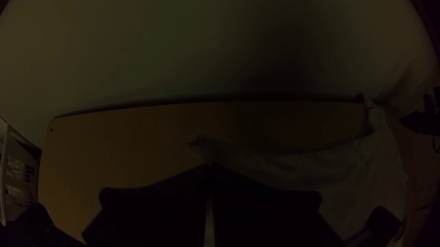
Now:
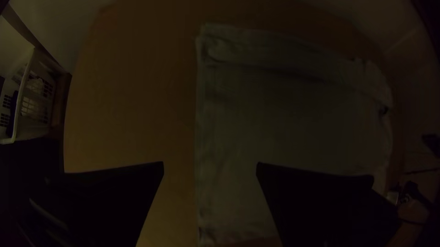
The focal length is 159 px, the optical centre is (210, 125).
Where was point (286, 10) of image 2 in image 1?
[321, 134]
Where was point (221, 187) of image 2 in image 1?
out of view
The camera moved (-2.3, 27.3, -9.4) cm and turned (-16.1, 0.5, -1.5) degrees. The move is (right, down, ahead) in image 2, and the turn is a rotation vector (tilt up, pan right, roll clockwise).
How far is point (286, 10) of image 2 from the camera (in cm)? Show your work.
In image 1: (321, 134)
Lens distortion: too large to triangulate
Estimated depth ≈ 30.9 cm
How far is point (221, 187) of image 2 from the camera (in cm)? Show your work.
In image 1: out of view, so can't triangulate
Estimated depth ≈ 22.3 cm
